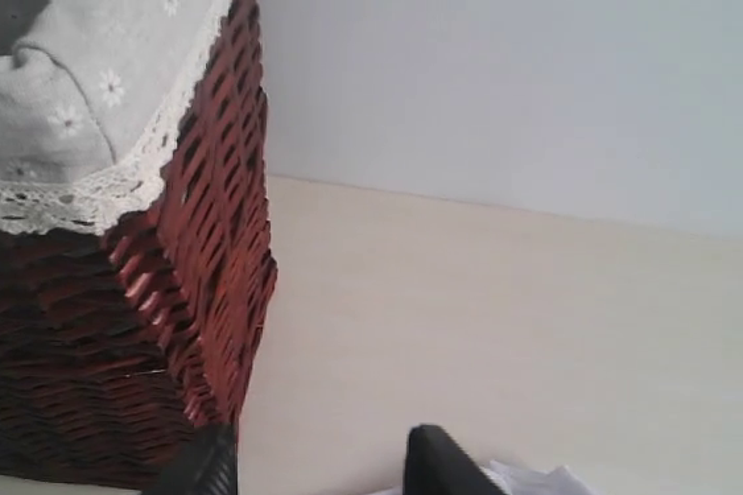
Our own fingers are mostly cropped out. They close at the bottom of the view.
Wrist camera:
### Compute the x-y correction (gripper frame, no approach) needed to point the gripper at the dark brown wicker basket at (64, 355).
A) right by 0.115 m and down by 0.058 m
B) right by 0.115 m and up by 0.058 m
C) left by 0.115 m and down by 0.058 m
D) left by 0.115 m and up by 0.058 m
C)

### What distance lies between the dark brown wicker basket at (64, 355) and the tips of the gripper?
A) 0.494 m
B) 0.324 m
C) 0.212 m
C)

